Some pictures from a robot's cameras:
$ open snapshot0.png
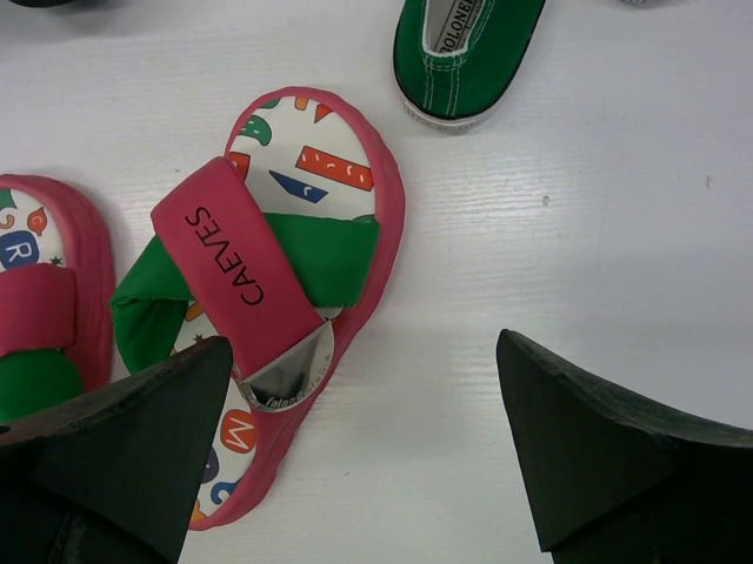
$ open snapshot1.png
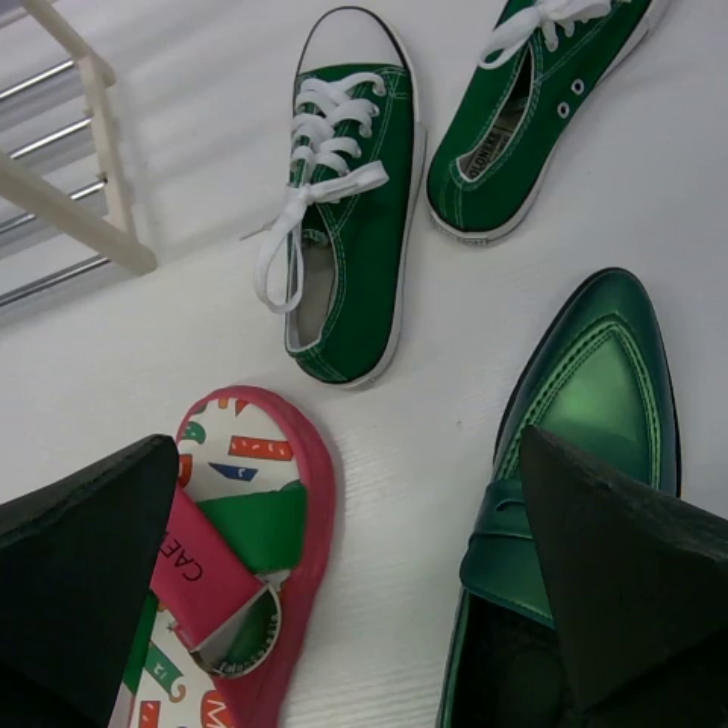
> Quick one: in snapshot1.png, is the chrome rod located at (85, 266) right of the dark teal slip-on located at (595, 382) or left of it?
Left.
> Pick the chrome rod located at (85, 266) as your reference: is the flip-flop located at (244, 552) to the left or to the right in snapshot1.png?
Right.
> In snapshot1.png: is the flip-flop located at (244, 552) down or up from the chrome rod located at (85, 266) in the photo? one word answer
Down.
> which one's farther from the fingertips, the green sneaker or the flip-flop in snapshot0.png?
The green sneaker.
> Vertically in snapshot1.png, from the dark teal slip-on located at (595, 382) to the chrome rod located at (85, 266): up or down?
Up.
